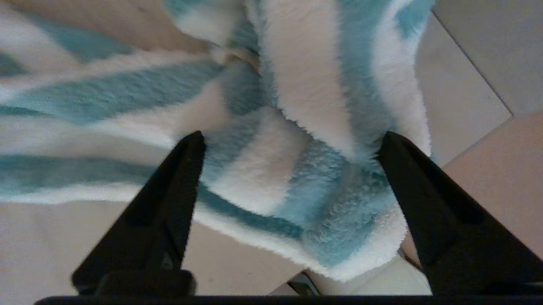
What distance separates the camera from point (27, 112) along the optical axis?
177 mm

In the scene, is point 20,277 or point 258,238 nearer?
point 258,238

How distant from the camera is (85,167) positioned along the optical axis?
168 millimetres

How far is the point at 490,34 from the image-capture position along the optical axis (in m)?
0.171

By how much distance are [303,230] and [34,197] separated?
16.9 cm

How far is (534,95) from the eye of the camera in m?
0.174

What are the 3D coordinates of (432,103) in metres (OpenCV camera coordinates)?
(0.117, -0.036, 0.196)

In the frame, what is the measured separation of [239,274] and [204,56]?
5.90 inches

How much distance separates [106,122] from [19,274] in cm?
14.5

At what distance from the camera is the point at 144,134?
0.160 metres

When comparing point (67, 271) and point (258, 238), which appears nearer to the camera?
point (258, 238)

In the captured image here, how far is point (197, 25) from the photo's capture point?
15.9 cm

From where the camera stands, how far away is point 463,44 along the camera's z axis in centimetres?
19.1

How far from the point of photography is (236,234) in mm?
164

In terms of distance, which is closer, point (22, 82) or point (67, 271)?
point (22, 82)

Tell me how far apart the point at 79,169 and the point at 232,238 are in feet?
0.354

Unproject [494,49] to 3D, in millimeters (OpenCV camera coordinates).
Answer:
(146, -68, 175)
